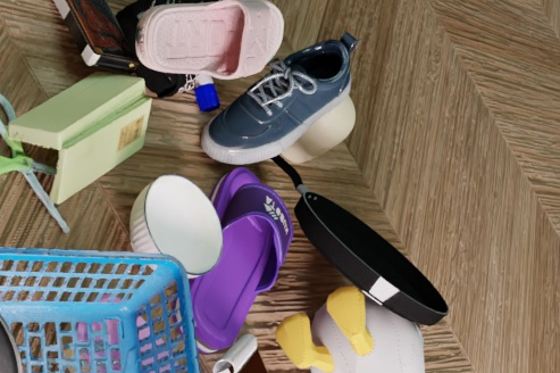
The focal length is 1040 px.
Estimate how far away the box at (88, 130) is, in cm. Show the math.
Edges: (33, 146), (137, 76)
Physical span parallel to the image plane ~ 13.6 cm
Apparent span = sqrt((137 - 33)**2 + (146 - 76)**2) = 125 px
Distance = focal length * physical span / apparent span = 1040 * 13.6 / 125 = 113.2 cm
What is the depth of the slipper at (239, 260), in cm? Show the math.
Edges: (250, 169), (205, 353)
Physical span parallel to the image plane ~ 22.3 cm
Apparent span = sqrt((250 - 205)**2 + (353 - 169)**2) = 189 px
Distance = focal length * physical span / apparent span = 1040 * 22.3 / 189 = 122.7 cm
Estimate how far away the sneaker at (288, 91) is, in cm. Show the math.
Edges: (214, 160), (354, 37)
Physical span parallel to the image plane ~ 23.3 cm
Apparent span = sqrt((354 - 214)**2 + (160 - 37)**2) = 186 px
Distance = focal length * physical span / apparent span = 1040 * 23.3 / 186 = 130.3 cm
